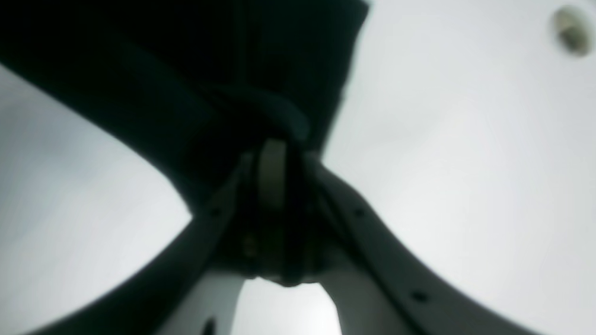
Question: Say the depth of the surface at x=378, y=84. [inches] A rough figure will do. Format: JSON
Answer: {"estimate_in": 14}

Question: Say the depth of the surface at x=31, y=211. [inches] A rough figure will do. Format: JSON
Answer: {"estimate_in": 10}

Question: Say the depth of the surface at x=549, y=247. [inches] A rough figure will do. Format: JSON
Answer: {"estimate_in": 15}

